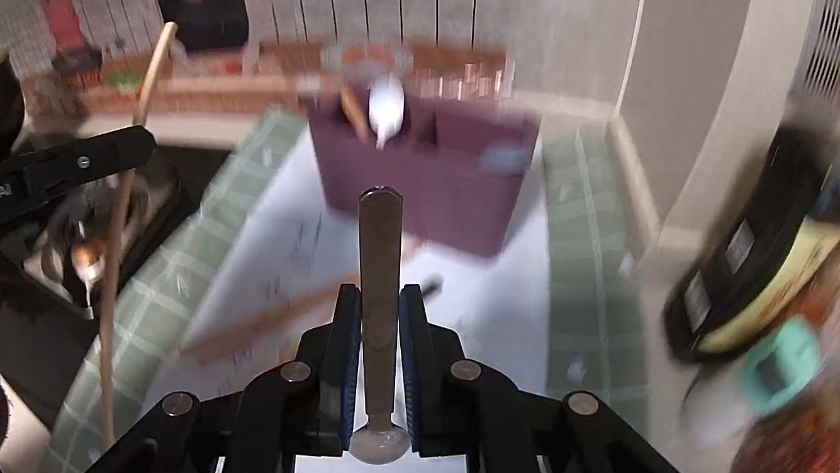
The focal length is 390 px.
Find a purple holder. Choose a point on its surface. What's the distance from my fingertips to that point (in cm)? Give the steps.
Where the fingertips would meet: at (383, 302), depth ≈ 12.9 cm
Purple holder: at (460, 186), depth ≈ 29.0 cm
Ahead = object depth - fingertip depth = 29.0 - 12.9 = 16.1 cm
Right of the fingertips ≈ 6.0 cm
Down from the fingertips ≈ -4.3 cm
Straight-line distance = √(ahead² + right² + down²) = √(16.1² + 6.0² + (-4.3)²) = 17.7 cm
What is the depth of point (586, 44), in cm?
36.3
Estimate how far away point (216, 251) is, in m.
0.356
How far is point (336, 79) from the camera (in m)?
0.481
